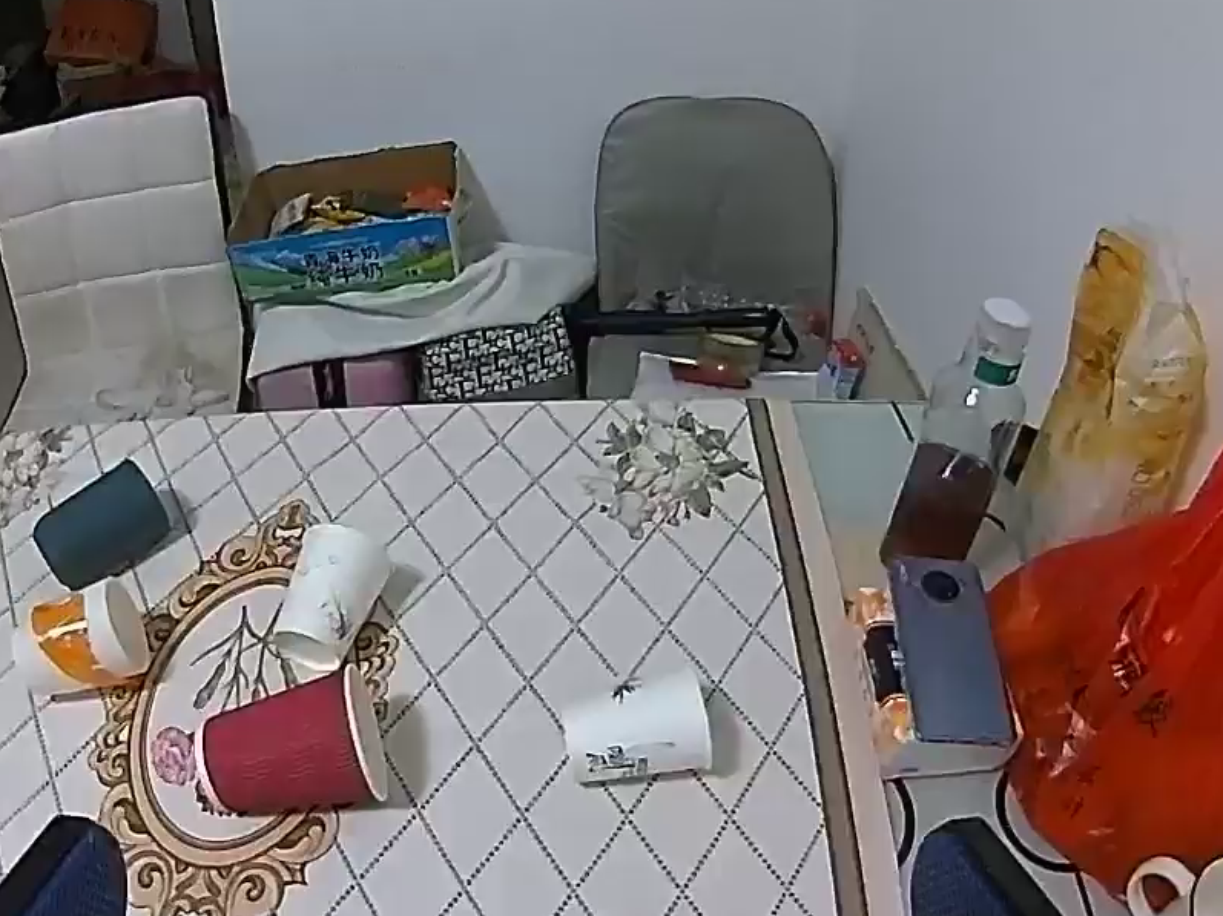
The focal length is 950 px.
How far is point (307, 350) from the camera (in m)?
1.365
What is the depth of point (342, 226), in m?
1.307
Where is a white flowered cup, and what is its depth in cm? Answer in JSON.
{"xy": [333, 594], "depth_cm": 65.4}
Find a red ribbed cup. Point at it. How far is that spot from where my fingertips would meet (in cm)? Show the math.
Where the fingertips would meet: pixel (525, 812), depth ≈ 12.9 cm
Red ribbed cup: pixel (296, 743), depth ≈ 55.1 cm
Ahead = object depth - fingertip depth = 55.1 - 12.9 = 42.2 cm
Right of the fingertips ≈ -13.4 cm
Down from the fingertips ≈ 7.9 cm
Total distance = √(ahead² + right² + down²) = √(42.2² + (-13.4)² + 7.9²) = 45.0 cm
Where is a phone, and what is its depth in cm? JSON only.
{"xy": [950, 648], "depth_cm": 59.3}
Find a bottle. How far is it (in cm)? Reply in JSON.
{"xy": [953, 454], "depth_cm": 65.1}
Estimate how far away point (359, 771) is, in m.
0.549
